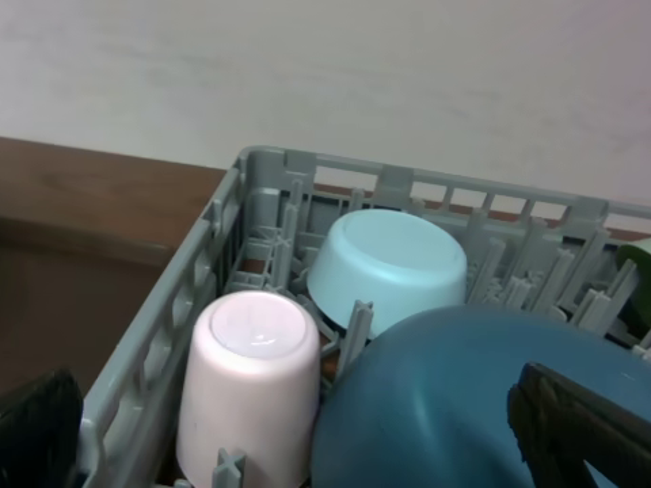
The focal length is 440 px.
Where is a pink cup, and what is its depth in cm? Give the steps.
Pixel: (252, 380)
Opposite edges: (244, 455), (260, 292)
Size in pixels = sqrt((260 - 244)^2 + (455 - 292)^2) = 164 px
Physical size ≈ 7.3 cm
Depth = focal length * physical size / size in pixels = 440 * 7.3 / 164 = 19.6 cm
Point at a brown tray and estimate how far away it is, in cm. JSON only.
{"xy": [2, 298], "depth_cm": 34.3}
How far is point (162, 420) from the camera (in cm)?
22.7
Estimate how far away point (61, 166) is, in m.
0.57
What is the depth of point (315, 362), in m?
0.20
